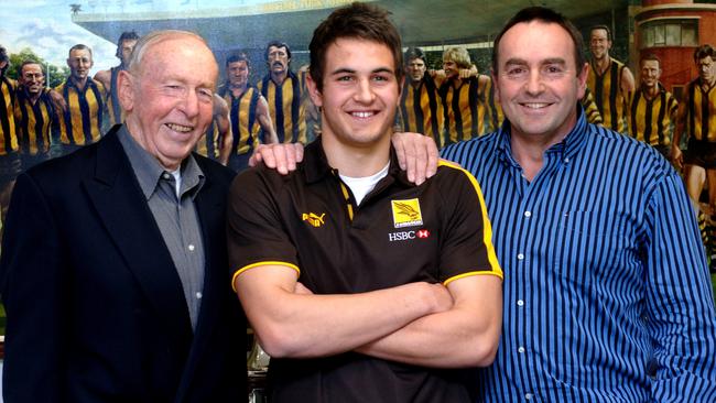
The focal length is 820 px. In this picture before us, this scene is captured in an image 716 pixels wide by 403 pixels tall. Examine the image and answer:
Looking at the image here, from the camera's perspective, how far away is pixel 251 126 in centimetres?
335

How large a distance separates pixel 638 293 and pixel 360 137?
2.71 ft

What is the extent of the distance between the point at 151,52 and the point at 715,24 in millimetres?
2449

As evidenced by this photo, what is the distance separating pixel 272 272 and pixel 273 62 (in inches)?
71.1

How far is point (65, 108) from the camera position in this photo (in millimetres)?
3311

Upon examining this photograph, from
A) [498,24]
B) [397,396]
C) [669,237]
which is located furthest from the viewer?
[498,24]

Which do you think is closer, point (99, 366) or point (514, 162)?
point (99, 366)

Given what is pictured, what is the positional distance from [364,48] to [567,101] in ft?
1.90

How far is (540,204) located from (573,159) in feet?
0.51

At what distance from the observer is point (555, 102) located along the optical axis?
2051 millimetres

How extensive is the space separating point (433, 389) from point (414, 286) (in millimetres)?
218

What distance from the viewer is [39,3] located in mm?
3271

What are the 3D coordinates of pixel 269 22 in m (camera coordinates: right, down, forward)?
(-0.36, -0.73, 3.33)

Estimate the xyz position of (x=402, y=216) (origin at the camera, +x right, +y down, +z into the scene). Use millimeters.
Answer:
(97, 32, 1787)

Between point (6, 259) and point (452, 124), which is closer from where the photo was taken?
point (6, 259)

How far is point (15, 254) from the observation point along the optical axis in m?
1.75

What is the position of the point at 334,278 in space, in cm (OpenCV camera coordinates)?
(-5, 16, 173)

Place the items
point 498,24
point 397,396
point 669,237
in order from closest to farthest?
point 397,396 < point 669,237 < point 498,24

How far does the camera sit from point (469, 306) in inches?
68.1

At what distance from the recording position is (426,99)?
3.36 metres

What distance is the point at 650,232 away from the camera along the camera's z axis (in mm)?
2016

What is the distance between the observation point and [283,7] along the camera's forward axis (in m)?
3.32

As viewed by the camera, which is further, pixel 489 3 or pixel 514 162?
pixel 489 3
